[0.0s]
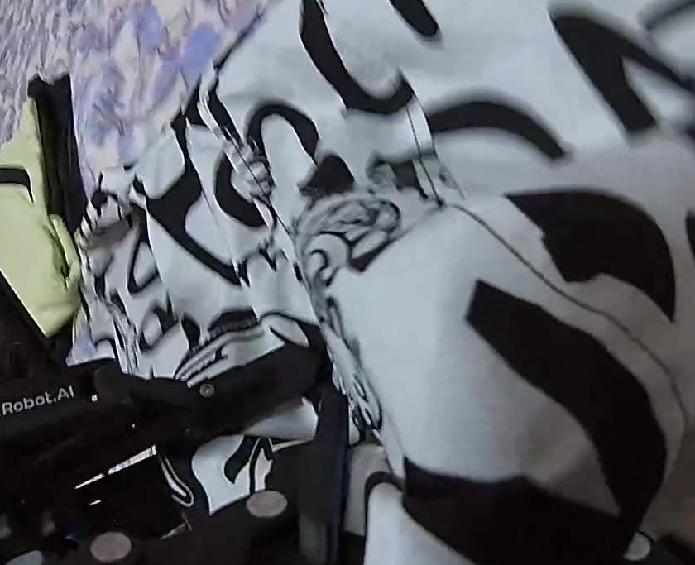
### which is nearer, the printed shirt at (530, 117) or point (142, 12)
The printed shirt at (530, 117) is closest.

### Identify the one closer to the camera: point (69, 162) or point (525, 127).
Closer: point (525, 127)

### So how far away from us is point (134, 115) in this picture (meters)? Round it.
Close to 0.38 meters.

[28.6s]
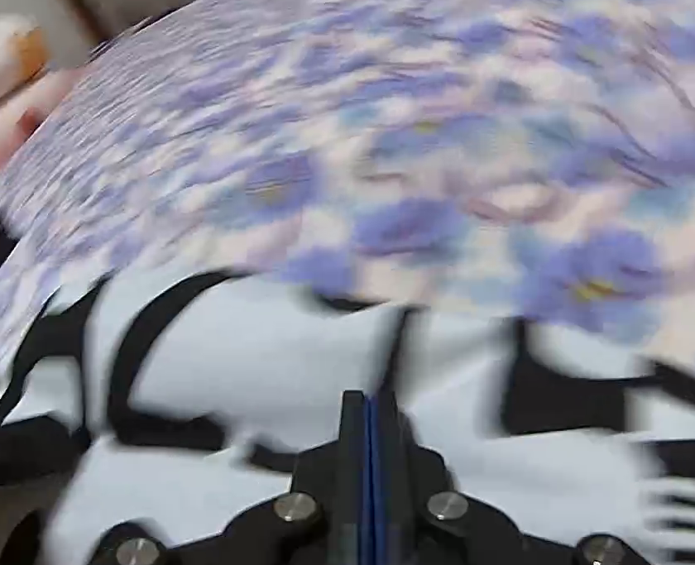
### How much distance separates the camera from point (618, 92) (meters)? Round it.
Its depth is about 0.23 meters.

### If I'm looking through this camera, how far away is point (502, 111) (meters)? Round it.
Somewhere near 0.26 meters.

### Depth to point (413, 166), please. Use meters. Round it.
It's roughly 0.26 meters from the lens.

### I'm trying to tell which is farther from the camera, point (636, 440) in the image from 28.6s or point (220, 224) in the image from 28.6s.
The more distant is point (220, 224) in the image from 28.6s.

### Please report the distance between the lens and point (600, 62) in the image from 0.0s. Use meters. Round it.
0.14 meters.

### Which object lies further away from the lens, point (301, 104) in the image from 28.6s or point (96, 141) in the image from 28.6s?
That's point (96, 141) in the image from 28.6s.

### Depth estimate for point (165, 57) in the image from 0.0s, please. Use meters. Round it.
Roughly 0.35 meters from the viewpoint.

